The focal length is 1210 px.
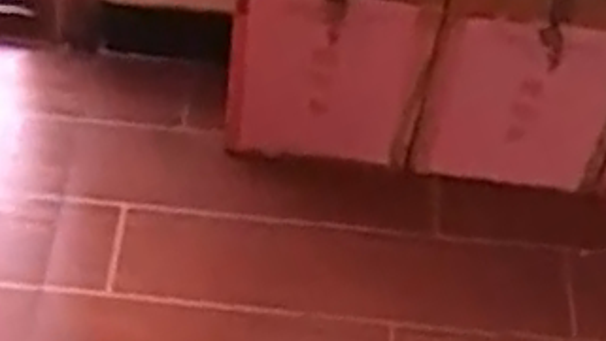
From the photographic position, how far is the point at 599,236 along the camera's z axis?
5.358 ft

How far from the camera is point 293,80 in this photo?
155.0cm

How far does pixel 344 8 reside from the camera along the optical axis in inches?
57.27

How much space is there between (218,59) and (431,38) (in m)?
0.373

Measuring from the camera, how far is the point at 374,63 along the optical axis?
152.7cm

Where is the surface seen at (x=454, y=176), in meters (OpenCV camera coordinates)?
(0.204, 0.007, 1.651)

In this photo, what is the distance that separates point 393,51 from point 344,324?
13.63 inches

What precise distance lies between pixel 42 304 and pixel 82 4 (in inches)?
17.67

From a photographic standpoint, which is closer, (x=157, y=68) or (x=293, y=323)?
(x=293, y=323)

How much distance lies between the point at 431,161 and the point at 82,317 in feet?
1.670

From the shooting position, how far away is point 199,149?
1.640 meters

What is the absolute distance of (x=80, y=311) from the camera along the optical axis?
148.1 centimetres

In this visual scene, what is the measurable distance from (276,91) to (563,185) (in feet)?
1.335

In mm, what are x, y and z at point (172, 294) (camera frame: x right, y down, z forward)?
(-164, 157, 1516)

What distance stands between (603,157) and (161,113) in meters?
0.611

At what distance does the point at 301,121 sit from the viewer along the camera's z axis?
161.0 centimetres

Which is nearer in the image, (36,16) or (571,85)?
(571,85)

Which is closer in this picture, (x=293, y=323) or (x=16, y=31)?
(x=293, y=323)

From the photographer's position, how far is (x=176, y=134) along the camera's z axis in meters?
1.639

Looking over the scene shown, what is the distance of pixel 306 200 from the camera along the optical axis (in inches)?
64.17

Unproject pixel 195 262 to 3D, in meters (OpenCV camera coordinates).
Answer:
(-0.138, 0.119, 1.551)
